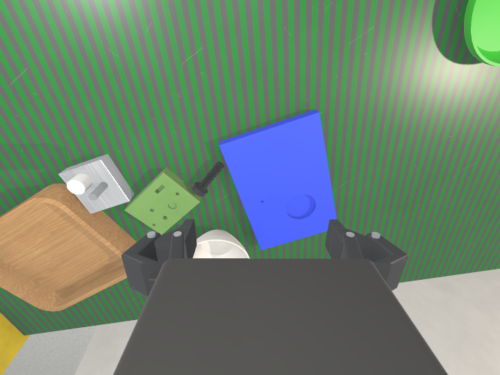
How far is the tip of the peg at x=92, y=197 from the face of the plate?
3 cm
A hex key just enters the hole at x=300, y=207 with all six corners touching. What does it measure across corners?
5 cm
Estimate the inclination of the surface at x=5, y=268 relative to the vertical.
0 degrees
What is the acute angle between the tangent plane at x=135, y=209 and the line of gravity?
90 degrees
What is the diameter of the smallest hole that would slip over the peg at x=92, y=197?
1 cm
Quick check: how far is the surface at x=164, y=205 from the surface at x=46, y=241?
20 cm
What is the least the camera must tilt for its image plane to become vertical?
60 degrees
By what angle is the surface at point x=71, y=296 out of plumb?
1 degree
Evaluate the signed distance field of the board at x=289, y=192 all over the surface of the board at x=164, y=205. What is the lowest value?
6 cm
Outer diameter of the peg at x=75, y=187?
2 cm
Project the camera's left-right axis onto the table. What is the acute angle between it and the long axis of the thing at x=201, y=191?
50 degrees
